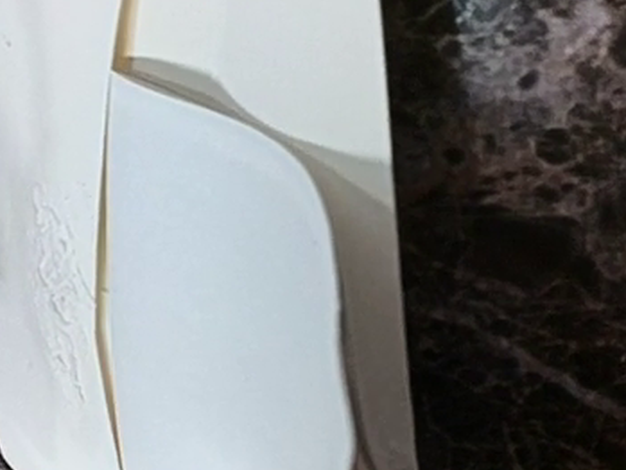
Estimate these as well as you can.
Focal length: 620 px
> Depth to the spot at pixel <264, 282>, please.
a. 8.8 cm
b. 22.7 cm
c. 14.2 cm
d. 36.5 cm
a
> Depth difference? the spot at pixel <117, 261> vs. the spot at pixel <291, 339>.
2.6 cm
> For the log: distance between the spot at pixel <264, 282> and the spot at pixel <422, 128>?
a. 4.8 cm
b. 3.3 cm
b
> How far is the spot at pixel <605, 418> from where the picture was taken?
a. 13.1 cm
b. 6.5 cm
b
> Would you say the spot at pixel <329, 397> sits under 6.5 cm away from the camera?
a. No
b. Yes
a
